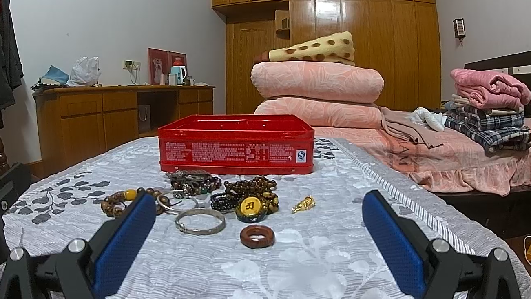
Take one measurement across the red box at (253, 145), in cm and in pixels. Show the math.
Physical span ≈ 23.5 cm
Endpoints: (159, 145), (313, 145)
Span in the image = 313 - 159 = 154 px
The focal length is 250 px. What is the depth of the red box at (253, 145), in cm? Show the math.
Depth = focal length * physical span / span in the image = 250 * 23.5 / 154 = 38.1 cm
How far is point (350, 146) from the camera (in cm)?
55.1
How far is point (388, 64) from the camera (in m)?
3.114
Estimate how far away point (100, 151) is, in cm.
156.6
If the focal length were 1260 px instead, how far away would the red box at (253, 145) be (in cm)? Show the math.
Depth = focal length * physical span / span in the image = 1260 * 23.5 / 154 = 192.3 cm
